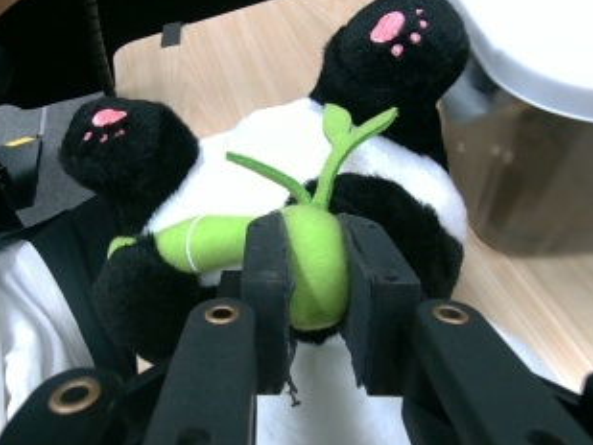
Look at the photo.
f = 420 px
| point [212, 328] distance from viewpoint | 6.6 cm |
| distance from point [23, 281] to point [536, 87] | 36.4 cm |
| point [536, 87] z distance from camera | 14.2 cm |
